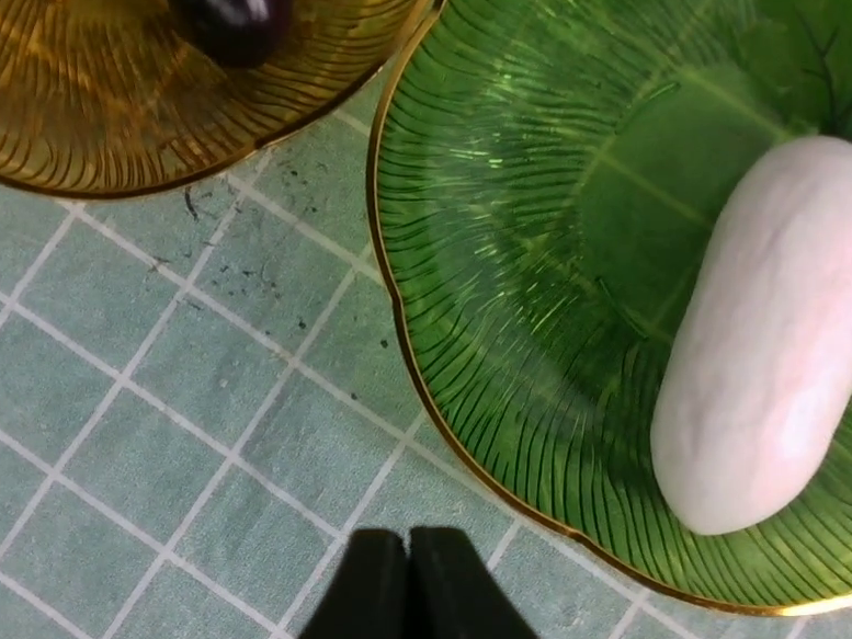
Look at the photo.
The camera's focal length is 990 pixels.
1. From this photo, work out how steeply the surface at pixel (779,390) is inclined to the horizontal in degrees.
12
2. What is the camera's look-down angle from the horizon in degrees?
86
